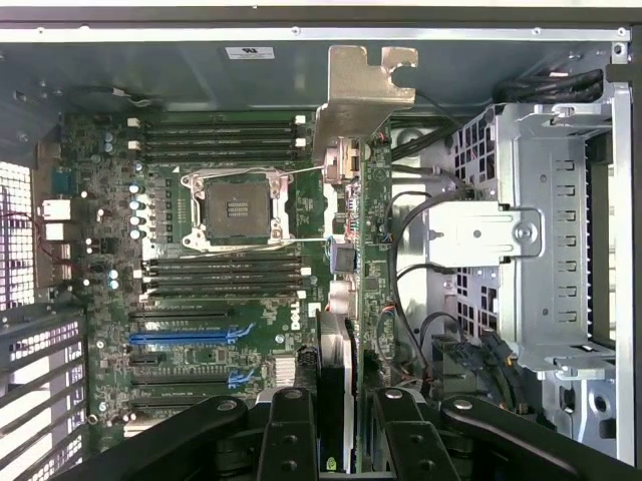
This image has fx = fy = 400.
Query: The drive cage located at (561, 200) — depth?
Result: 29.4 cm.
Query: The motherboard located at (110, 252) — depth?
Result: 35.9 cm.
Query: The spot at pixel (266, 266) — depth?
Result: 36.2 cm.
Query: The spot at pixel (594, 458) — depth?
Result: 7.7 cm.
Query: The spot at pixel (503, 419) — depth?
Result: 9.3 cm.
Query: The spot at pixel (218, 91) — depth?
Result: 32.2 cm.
